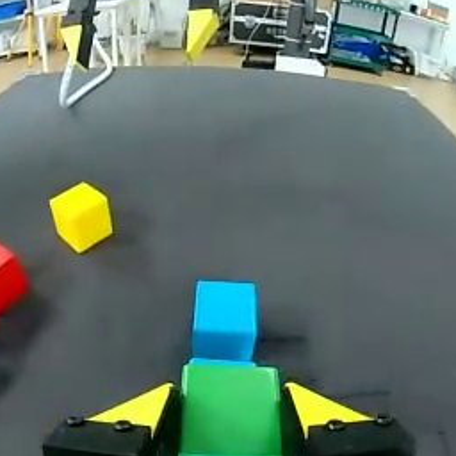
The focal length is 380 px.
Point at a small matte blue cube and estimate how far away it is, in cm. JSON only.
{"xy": [225, 323], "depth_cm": 17.3}
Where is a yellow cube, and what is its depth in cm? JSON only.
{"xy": [82, 219], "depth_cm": 22.8}
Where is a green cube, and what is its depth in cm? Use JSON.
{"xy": [228, 435], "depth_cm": 9.8}
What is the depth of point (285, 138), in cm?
38.0
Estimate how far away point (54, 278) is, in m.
0.22
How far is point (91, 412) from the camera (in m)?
0.16
